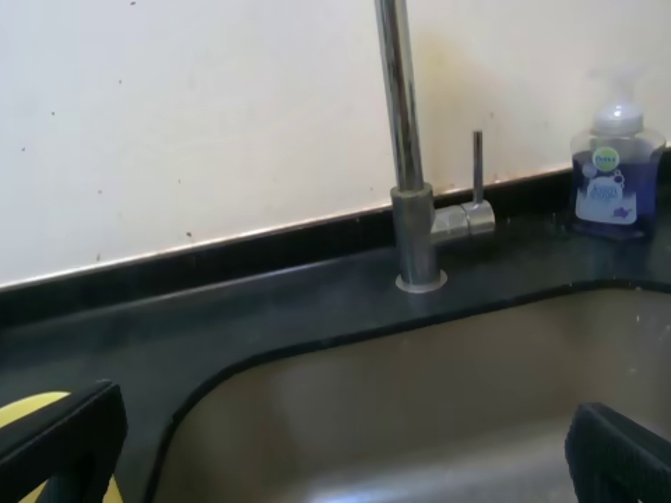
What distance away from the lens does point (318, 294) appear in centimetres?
44.8

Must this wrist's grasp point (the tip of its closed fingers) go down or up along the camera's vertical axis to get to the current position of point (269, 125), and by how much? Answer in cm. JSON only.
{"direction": "up", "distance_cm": 15.8}

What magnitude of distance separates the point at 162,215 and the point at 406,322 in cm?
27.7

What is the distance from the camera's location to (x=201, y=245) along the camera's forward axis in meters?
0.49

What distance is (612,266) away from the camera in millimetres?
408

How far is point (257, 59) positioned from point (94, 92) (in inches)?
6.11

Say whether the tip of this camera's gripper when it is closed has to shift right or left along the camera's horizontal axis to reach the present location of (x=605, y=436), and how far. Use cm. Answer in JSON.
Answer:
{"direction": "right", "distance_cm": 4.8}

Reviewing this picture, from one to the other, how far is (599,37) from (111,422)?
22.04 inches

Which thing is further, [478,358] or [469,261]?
[469,261]

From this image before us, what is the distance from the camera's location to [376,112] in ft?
1.53

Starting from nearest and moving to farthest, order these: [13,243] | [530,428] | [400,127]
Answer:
[400,127], [530,428], [13,243]

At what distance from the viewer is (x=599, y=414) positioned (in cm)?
8.7

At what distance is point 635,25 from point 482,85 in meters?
0.17

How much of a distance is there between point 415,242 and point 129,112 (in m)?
0.30

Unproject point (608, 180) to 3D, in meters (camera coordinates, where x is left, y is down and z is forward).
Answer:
(-0.265, -0.068, 0.436)

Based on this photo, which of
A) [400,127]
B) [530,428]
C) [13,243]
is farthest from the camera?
[13,243]

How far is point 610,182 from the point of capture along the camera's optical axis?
0.44 m

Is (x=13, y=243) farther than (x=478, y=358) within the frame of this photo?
Yes

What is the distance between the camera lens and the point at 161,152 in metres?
0.46

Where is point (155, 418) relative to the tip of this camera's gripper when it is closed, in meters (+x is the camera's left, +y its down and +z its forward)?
(0.134, 0.091, 0.238)

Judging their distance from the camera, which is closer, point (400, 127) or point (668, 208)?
point (400, 127)

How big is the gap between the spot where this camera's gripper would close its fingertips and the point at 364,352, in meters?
0.29

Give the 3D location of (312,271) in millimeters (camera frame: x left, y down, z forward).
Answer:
(24, 22, 490)

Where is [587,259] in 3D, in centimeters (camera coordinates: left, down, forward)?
(-23.8, 0.7, 42.5)

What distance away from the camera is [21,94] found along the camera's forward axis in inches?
16.69

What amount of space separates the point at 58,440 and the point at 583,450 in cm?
9.8

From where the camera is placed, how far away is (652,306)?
38.5 centimetres
